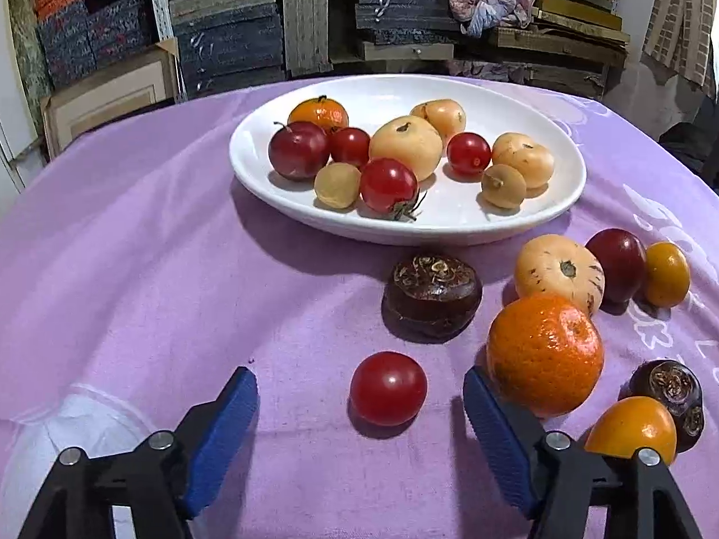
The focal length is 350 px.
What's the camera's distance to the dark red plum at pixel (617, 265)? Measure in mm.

140 millimetres

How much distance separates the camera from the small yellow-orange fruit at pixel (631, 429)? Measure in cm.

8.3 centimetres

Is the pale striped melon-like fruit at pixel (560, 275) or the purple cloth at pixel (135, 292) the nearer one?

the pale striped melon-like fruit

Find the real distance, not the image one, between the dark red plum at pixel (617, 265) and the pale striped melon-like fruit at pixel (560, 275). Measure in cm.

4.3 centimetres

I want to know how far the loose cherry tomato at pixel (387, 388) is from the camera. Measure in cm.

11.3 centimetres

